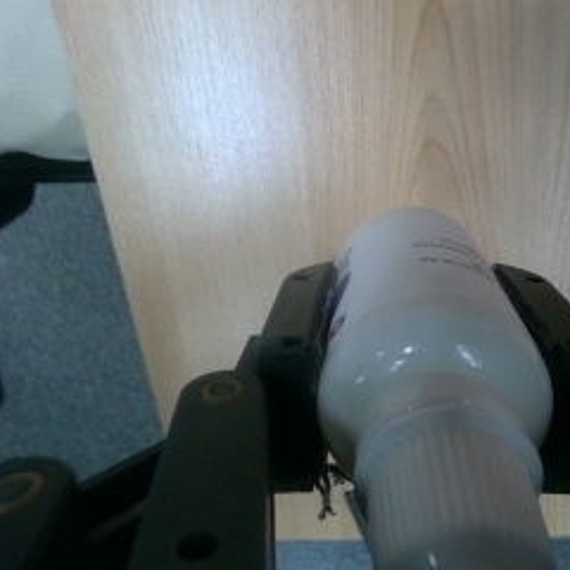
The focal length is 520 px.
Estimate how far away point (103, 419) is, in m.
1.059
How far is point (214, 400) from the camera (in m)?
0.070
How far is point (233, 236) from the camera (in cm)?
20.1
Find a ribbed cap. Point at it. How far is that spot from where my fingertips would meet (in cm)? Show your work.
Where the fingertips would meet: pixel (401, 314), depth ≈ 11.2 cm
Ribbed cap: pixel (447, 466), depth ≈ 5.7 cm
Ahead = object depth − fingertip depth = 5.7 − 11.2 = -5.5 cm
Right of the fingertips ≈ 0.1 cm
Down from the fingertips ≈ 1.4 cm
Distance = √(ahead² + right² + down²) = √((-5.5)² + 0.1² + 1.4²) = 5.7 cm
